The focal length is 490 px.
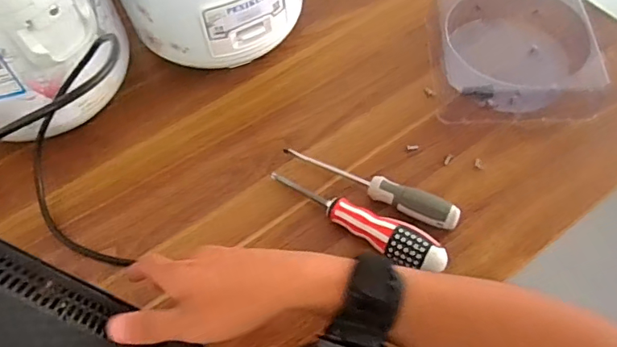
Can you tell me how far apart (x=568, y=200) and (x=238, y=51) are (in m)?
0.375

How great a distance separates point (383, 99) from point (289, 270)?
11.74 inches

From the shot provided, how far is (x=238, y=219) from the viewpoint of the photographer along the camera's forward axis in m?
0.498

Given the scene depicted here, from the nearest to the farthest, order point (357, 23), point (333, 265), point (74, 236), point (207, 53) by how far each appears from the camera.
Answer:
1. point (333, 265)
2. point (74, 236)
3. point (207, 53)
4. point (357, 23)

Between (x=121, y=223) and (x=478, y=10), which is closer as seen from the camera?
(x=121, y=223)

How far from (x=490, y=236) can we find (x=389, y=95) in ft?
0.631

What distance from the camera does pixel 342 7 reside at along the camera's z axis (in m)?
0.642

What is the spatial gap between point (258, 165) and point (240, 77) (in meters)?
0.126

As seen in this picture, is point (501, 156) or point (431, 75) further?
point (431, 75)

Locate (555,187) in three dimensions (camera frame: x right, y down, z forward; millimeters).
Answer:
(250, 14, 500)

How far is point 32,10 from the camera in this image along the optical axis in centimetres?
40.6

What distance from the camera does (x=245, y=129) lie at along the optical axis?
548mm

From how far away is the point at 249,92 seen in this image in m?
0.573

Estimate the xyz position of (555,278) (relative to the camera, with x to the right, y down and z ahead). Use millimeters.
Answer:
(694, 293, 1389)

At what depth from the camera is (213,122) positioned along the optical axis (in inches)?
21.88

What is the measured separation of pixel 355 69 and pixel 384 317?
1.153ft

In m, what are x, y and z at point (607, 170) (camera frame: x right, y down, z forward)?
(0.307, -0.003, 0.507)

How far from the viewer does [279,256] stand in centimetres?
32.7

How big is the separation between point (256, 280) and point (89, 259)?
0.788 ft

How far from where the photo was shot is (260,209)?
501 mm

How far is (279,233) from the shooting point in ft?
1.611

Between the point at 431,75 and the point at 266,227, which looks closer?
the point at 266,227

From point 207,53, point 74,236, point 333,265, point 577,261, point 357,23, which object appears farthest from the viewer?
point 577,261
